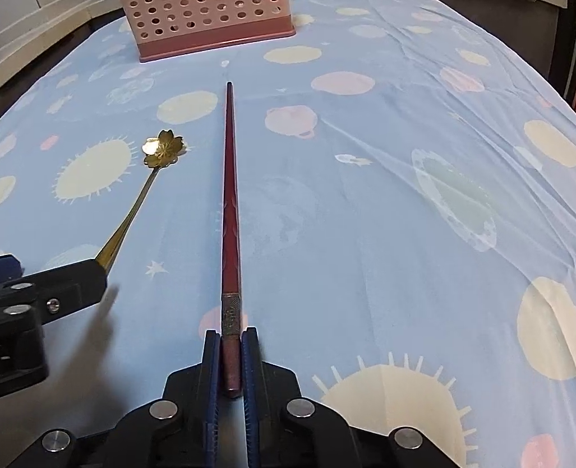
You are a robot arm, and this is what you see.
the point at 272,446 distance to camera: 7 centimeters
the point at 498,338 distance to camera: 12 centimeters
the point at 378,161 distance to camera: 19 centimeters
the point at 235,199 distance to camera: 17 centimeters
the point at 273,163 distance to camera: 19 centimeters
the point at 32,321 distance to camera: 7 centimeters
